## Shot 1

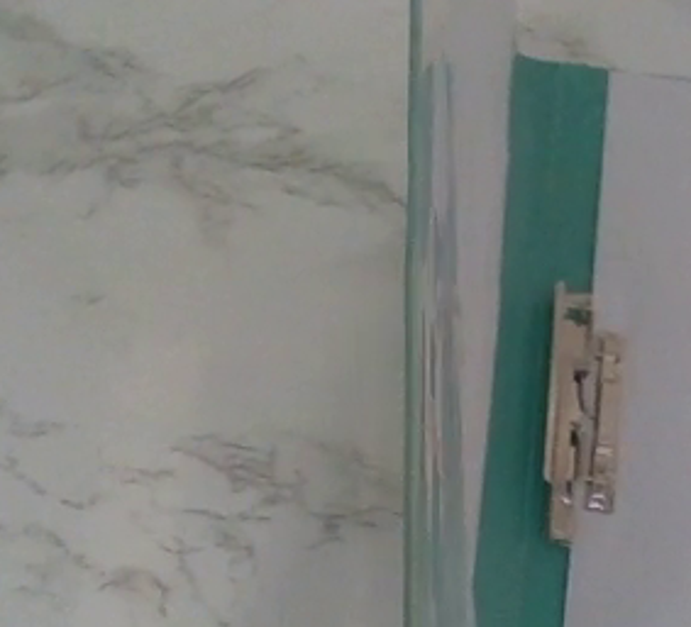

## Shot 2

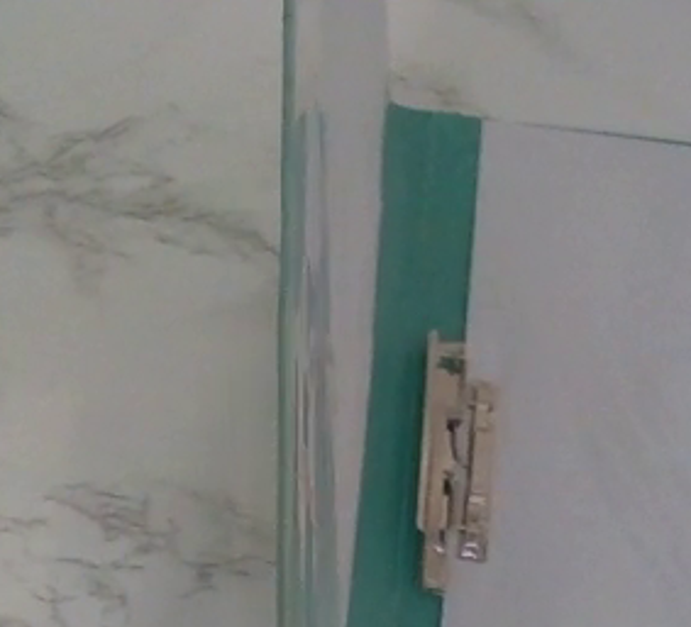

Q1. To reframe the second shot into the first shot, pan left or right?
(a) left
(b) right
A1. (a) left

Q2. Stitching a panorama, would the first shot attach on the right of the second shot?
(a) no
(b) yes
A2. (a) no

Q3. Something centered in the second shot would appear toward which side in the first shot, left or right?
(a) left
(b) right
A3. (b) right

